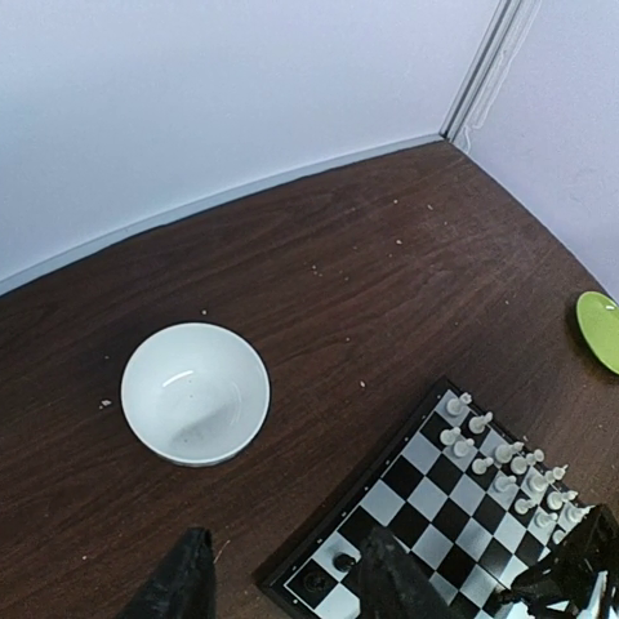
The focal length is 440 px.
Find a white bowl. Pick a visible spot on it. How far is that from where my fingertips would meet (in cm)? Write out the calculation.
Where the fingertips would meet: pixel (288, 547), depth ≈ 9.3 cm
White bowl: pixel (196, 383), depth ≈ 37.7 cm
Forward = object depth − fingertip depth = 37.7 − 9.3 = 28.4 cm
Right of the fingertips ≈ -7.8 cm
Down from the fingertips ≈ 0.1 cm
Distance = √(forward² + right² + down²) = √(28.4² + (-7.8)² + 0.1²) = 29.5 cm
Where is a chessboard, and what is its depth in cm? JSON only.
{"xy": [466, 531], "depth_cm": 34.9}
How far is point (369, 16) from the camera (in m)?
0.464
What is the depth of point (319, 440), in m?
0.395
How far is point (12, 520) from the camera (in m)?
0.299
